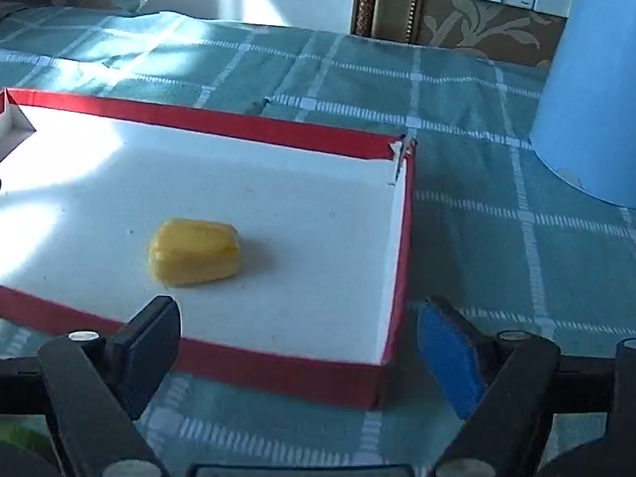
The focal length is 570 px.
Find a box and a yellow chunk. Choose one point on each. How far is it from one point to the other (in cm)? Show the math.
Box: pixel (230, 122), depth: about 39.2 cm
Yellow chunk: pixel (195, 251), depth: about 29.0 cm
Gap in the image plane: about 7.6 cm
Depth gap = 39.2 - 29.0 = 10.2 cm
Straight-line distance = sqrt(gap in the image plane^2 + depth gap^2) = sqrt(7.6^2 + 10.2^2) = 12.7 cm
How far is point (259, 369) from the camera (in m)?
0.234
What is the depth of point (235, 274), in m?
0.308
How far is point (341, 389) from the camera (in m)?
0.234
